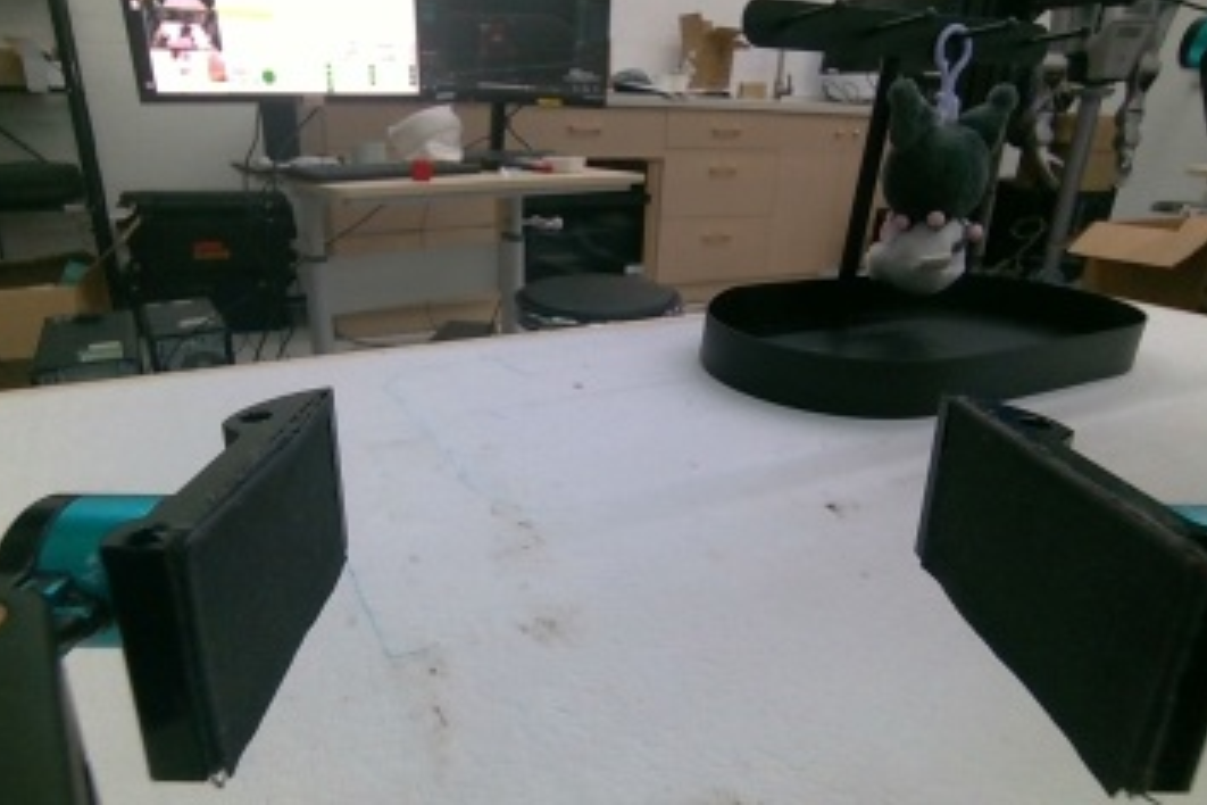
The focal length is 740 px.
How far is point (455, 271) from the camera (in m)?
2.129
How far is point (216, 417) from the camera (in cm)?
34.4
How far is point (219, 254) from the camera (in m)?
2.197
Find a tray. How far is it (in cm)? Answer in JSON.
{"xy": [973, 329], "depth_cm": 51.8}
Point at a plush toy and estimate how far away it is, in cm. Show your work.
Position in the image: (942, 148)
Opposite edges: (927, 290), (948, 121)
Size in pixels = √((948 - 927)² + (290 - 121)²) = 170 px
Physical size ≈ 10.1 cm
Depth = focal length × physical size / size in pixels = 740 × 10.1 / 170 = 44.0 cm
